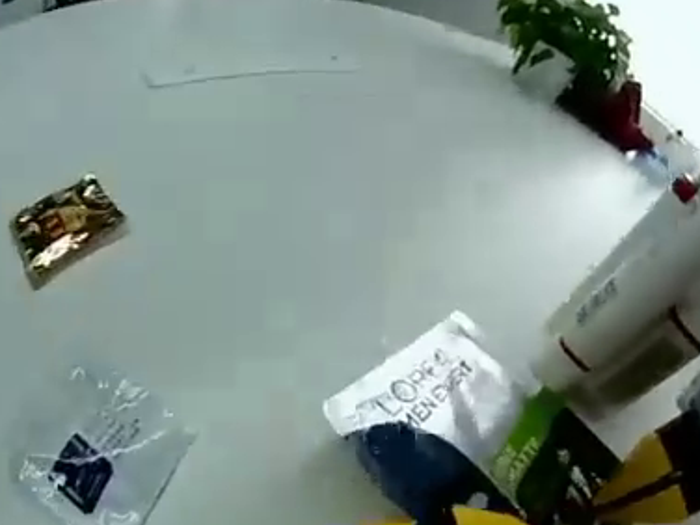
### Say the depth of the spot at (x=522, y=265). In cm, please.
roughly 26.8 cm

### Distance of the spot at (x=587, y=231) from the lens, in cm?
roughly 35.5 cm

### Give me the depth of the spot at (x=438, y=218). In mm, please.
roughly 273 mm

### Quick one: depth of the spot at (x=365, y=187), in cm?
roughly 27.4 cm

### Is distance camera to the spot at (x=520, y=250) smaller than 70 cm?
yes

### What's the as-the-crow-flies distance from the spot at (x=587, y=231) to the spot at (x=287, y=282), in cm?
roughly 32.0 cm

